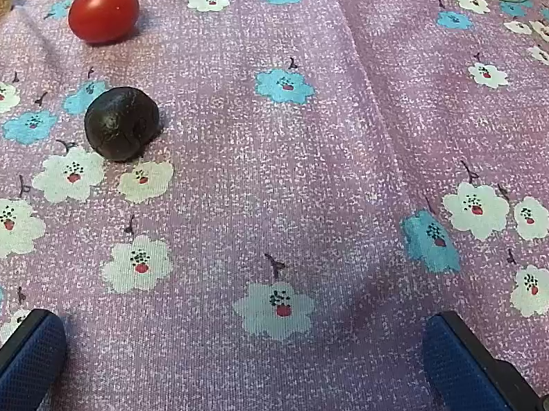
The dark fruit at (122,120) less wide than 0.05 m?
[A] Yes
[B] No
A

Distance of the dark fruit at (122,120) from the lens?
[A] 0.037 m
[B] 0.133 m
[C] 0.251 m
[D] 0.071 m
B

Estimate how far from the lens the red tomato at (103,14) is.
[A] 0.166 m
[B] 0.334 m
A

